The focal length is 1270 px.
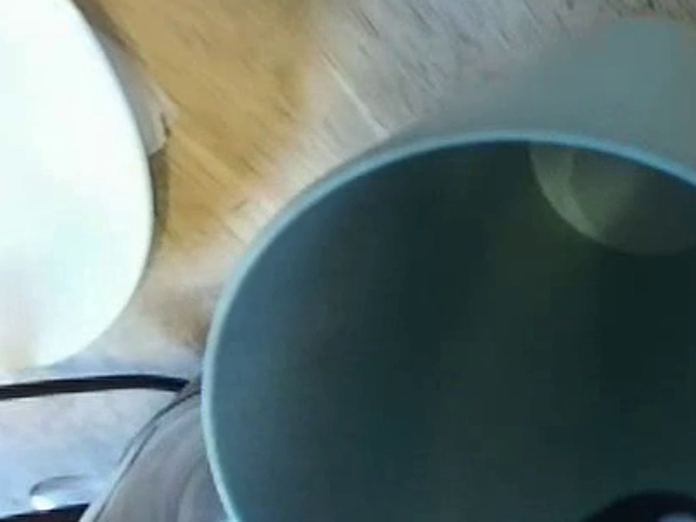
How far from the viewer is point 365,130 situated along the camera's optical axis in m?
0.37

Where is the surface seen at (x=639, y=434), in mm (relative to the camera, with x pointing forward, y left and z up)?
(229, -53, -32)

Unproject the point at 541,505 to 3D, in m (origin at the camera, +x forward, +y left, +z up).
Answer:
(0.213, -0.032, -0.041)

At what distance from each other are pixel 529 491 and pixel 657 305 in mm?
76

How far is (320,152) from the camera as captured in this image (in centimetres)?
37.8

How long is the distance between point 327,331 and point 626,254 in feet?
0.40

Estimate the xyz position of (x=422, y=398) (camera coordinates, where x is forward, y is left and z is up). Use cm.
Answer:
(22.2, -1.3, -2.4)

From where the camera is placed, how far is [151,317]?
1.408 feet

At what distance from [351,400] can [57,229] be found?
21.9cm

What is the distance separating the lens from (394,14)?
348mm

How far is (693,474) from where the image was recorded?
0.21 m

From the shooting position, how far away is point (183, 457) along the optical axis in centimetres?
38.5

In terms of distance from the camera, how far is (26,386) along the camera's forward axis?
1.485ft

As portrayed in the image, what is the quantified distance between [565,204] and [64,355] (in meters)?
0.19

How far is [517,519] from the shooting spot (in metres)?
0.21

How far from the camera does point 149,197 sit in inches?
14.93
